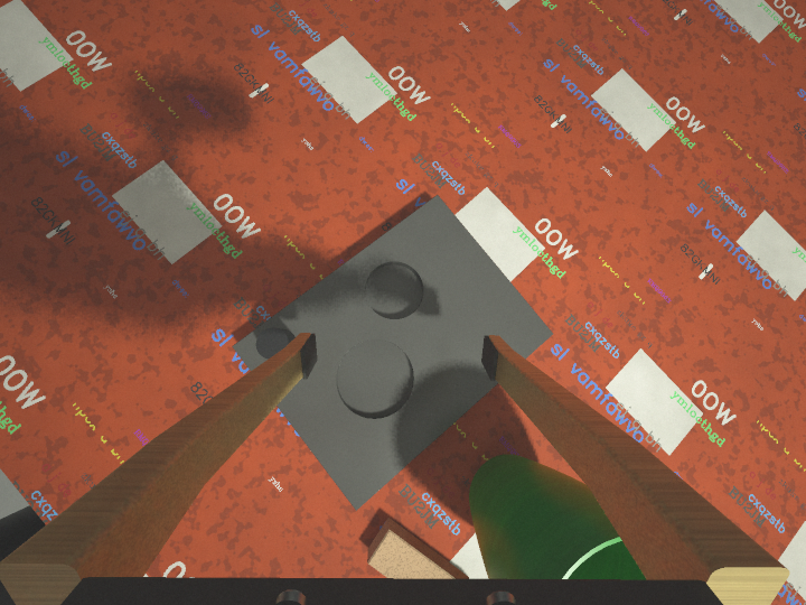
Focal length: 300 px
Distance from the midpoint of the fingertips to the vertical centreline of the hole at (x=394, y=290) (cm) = 4
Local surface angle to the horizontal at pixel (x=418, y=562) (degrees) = 0
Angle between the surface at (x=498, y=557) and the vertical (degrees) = 5
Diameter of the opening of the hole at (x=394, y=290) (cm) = 4
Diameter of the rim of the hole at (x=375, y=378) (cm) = 5
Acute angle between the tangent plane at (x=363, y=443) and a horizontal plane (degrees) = 0
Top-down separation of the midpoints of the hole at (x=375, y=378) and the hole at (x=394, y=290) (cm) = 6
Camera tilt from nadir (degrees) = 9
